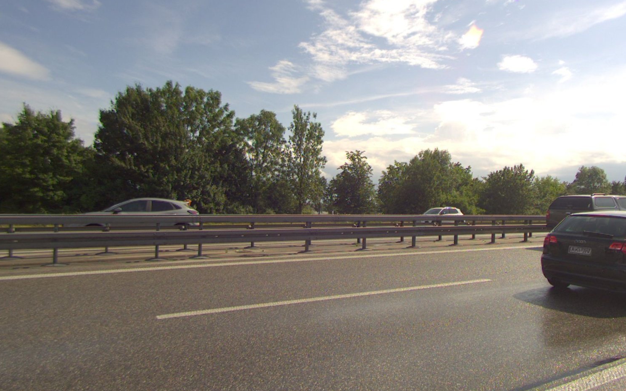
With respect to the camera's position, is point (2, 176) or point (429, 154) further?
point (429, 154)

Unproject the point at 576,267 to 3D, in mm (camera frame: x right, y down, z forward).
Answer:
(3959, 1046, 6000)

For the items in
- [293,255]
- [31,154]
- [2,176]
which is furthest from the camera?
[31,154]

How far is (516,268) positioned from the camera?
8868 millimetres

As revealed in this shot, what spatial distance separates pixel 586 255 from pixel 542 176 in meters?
80.0

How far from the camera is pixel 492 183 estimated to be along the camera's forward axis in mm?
55127

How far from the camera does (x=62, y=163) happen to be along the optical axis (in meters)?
30.8

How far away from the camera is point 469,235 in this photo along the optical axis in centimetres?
1747

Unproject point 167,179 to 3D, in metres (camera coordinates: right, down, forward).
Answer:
(-10.77, -1.17, 31.33)

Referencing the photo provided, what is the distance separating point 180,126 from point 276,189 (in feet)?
35.5

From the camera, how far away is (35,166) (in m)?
29.5

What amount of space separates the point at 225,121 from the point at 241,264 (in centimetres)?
3425

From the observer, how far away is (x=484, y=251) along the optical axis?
11.8 metres

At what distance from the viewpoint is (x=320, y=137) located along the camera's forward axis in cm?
4026

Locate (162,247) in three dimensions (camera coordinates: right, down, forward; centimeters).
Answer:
(-427, 143, 1202)

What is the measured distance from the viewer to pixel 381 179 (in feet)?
198

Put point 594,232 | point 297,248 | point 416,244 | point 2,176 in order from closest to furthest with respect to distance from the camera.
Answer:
point 594,232 → point 297,248 → point 416,244 → point 2,176

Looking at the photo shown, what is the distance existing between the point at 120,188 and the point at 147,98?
11.3 metres

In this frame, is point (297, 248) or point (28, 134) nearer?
point (297, 248)

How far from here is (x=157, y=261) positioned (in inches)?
361

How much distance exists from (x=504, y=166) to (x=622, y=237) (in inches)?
2108

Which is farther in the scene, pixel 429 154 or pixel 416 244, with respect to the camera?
pixel 429 154

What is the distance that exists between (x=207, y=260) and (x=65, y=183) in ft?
89.5
